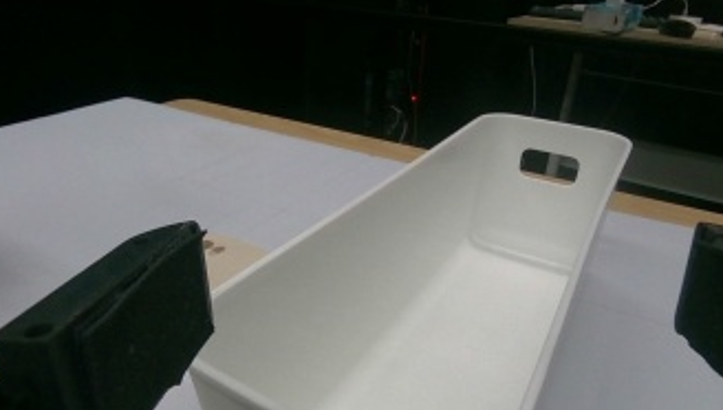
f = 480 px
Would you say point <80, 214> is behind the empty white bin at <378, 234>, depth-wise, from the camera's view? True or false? True
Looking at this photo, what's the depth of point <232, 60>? About 164.4 cm
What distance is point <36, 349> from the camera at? About 5.3 cm
